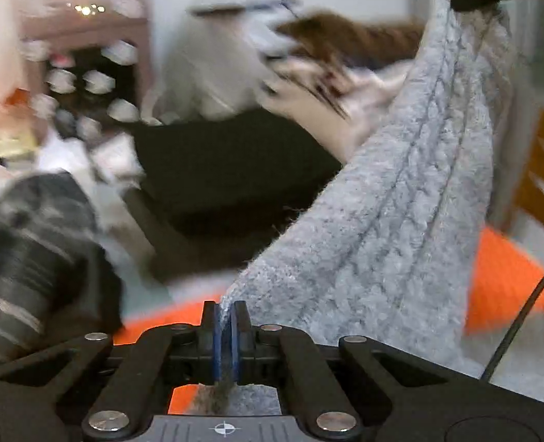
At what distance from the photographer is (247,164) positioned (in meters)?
0.446

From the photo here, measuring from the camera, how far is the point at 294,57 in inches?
21.17

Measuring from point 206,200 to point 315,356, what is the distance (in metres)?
0.325

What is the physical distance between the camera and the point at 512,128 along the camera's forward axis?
113.7 cm

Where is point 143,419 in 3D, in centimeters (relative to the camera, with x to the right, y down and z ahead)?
(-2.2, 3.6, 6.1)

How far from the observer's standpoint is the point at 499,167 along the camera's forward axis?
3.983 ft

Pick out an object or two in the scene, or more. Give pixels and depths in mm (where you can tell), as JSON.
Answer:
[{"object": "grey sweater", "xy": [395, 218]}, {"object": "orange cloth", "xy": [514, 275], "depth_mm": 482}]

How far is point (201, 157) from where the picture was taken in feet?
1.471

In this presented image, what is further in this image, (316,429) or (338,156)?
(338,156)

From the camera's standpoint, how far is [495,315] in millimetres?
419

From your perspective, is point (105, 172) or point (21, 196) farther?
point (105, 172)

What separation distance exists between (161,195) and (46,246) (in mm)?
154

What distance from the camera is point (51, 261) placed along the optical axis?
27.3 cm

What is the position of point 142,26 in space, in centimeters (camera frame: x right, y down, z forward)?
(-25.6, -40.2, 69.3)

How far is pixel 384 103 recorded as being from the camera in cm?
49.8

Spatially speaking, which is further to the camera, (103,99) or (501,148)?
(501,148)

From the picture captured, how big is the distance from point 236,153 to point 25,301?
0.291m

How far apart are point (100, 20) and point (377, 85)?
550 millimetres
